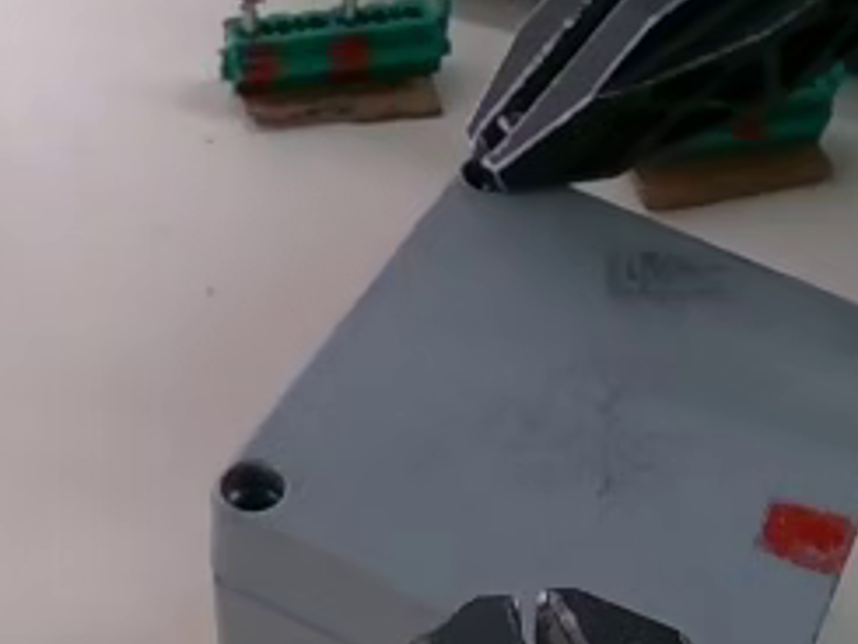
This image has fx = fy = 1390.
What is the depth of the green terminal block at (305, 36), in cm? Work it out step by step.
Actual size ≈ 4.5 cm
Edge pixels: (226, 43), (446, 26)
Size in pixels = √((446 - 226)² + (43 - 26)²) = 221 px
Distance = focal length · actual size / size in pixels = 1390 · 4.5 / 221 = 28.3 cm
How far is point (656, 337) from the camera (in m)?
0.177
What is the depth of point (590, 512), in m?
0.162
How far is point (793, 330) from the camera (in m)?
0.180
